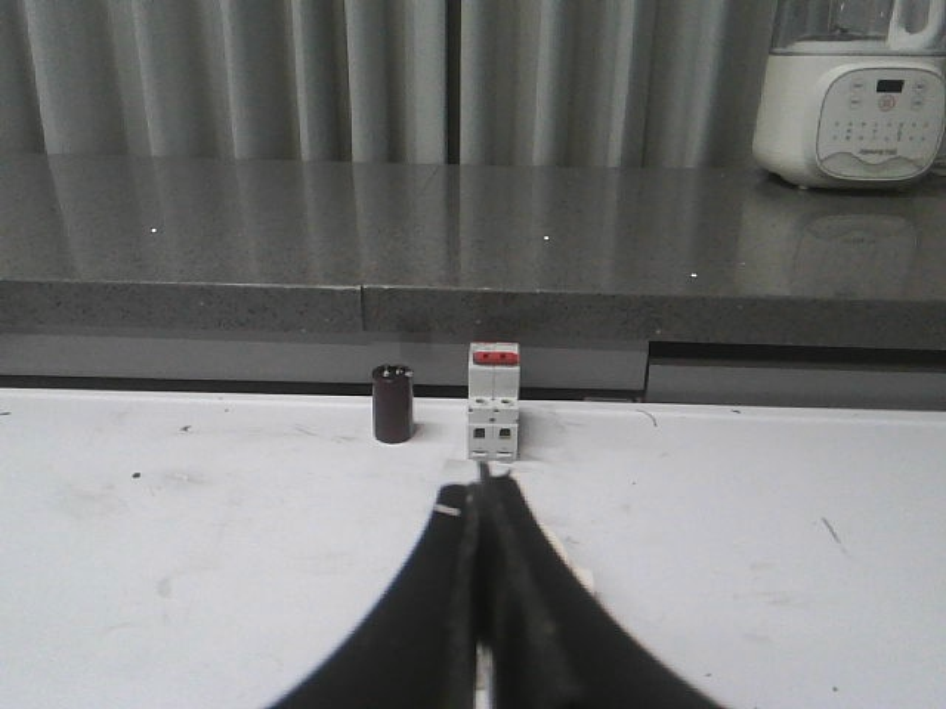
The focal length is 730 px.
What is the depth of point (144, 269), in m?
0.59
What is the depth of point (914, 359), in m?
0.58
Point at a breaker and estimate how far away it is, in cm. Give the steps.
Pixel: (491, 405)
Opposite edges: (492, 460), (495, 343)
Span in pixels = √((495 − 492)² + (460 − 343)²) = 117 px
Actual span ≈ 8.2 cm
Distance from the camera = focal length × actual span ÷ span in pixels = 730 × 8.2 ÷ 117 = 51.2 cm
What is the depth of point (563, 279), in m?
0.59
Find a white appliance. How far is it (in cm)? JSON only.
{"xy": [852, 110], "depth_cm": 84.3}
